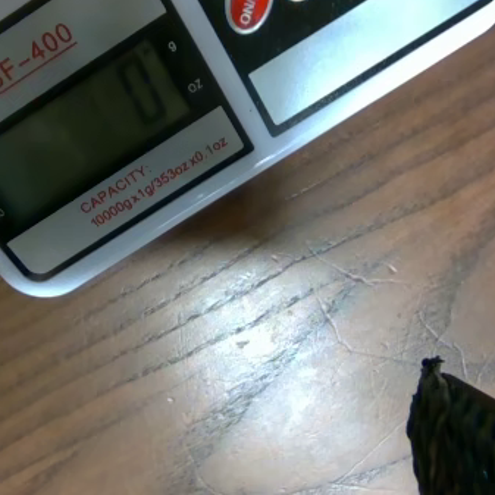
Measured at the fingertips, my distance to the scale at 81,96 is 7.2 centimeters.
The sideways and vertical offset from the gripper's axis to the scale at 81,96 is 2.6 centimeters left and 5.1 centimeters up.
